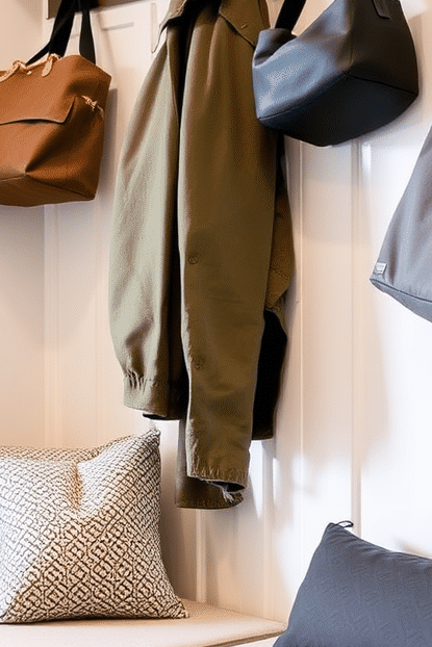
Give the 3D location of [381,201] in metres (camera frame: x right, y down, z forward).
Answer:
(0.30, -0.22, 2.61)

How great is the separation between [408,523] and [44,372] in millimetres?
1172

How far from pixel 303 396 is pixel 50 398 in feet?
2.85

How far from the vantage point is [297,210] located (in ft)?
9.08

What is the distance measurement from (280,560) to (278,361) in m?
0.39

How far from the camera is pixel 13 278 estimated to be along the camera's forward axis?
3.37 metres

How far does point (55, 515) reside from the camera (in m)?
2.83

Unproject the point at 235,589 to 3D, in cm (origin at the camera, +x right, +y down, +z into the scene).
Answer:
(4, 54, 293)

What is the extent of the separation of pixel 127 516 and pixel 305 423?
41cm

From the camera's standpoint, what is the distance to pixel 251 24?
271 cm

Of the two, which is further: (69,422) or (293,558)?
(69,422)

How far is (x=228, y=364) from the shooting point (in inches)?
105

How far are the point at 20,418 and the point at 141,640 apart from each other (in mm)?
862

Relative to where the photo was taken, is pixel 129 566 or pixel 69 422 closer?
pixel 129 566

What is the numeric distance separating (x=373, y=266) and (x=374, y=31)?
0.40m

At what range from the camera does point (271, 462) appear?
2.82m

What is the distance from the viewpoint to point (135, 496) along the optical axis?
2.89m

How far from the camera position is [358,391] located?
265 centimetres

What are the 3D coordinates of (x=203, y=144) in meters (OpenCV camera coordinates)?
(-0.02, -0.33, 2.66)

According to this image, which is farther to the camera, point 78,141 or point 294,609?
point 78,141

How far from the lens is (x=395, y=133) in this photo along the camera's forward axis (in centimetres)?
258
